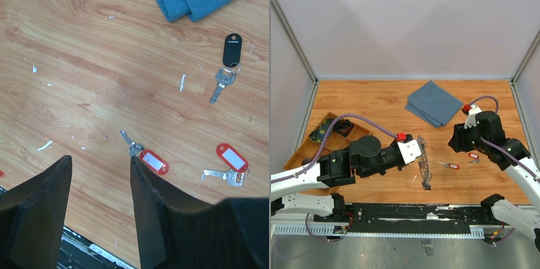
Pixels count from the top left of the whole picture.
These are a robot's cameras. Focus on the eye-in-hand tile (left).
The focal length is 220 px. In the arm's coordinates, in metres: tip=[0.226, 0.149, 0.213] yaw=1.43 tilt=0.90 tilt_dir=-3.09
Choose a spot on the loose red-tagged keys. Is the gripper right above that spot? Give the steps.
Loose red-tagged keys: pixel (152, 160)
Spot straight below the gripper: (135, 147)
Gap right in the image ≈ 0.025 m
Gap up in the image ≈ -0.020 m
Image right, in the arm's axes = (cos(yaw), sin(yaw)) = (cos(1.43), sin(1.43)) = (0.140, 0.990)
Image up, in the arm's axes = (-sin(yaw), cos(yaw)) = (-0.990, 0.140)
Move = gap right * image right + gap up * image up = 0.025 * (0.140, 0.990) + (-0.020) * (-0.990, 0.140) = (0.023, 0.022) m
Target = tip + move = (0.226, 0.149) + (0.023, 0.022) = (0.249, 0.171) m
Length of the move = sqrt(0.023^2 + 0.022^2) = 0.032 m
Lined up (within 0.02 m)? 0.032 >= 0.02, so no
